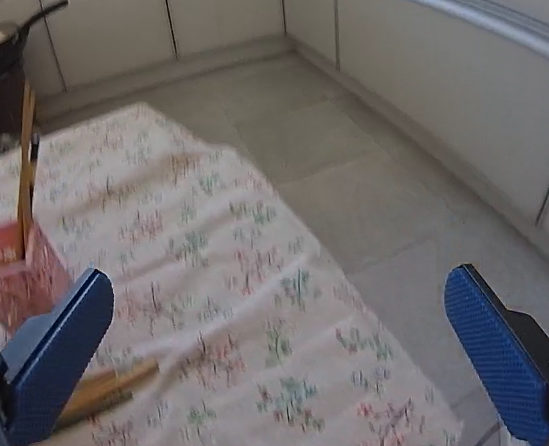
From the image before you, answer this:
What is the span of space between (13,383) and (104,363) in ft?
0.996

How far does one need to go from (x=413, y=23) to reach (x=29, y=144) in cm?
73.2

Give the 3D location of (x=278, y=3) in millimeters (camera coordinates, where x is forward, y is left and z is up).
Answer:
(1296, -13, 764)

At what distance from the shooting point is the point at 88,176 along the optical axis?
1.742 ft

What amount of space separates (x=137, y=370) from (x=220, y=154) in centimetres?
32.5

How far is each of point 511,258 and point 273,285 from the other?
1.744ft

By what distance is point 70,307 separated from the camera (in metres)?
0.091

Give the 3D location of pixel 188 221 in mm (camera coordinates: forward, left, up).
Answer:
(459, 96, 0)

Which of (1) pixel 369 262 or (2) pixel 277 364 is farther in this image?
(1) pixel 369 262

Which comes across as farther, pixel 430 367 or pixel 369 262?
pixel 369 262

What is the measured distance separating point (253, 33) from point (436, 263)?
1.046m

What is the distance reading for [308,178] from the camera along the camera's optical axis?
91.9 centimetres

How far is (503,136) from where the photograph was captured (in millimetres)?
624

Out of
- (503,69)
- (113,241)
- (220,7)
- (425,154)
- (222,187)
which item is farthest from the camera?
(220,7)

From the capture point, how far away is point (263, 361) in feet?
1.090

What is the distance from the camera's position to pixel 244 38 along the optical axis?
1.346 metres

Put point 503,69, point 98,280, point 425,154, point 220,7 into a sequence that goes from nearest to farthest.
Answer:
point 98,280
point 503,69
point 425,154
point 220,7

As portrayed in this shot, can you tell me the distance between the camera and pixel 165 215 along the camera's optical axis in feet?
1.553

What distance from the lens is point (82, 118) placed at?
1224 millimetres

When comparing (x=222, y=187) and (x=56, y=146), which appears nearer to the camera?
(x=222, y=187)

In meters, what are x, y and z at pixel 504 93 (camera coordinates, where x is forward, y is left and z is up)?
(0.585, -0.384, 0.203)

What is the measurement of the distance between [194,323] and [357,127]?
815mm

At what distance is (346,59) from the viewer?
1051 millimetres
